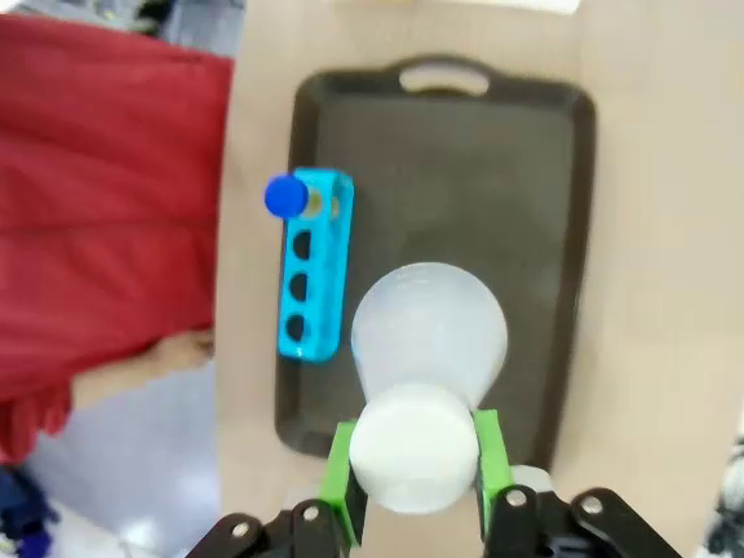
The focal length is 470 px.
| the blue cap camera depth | 35.0 centimeters |
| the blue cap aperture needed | 3.4 centimeters |
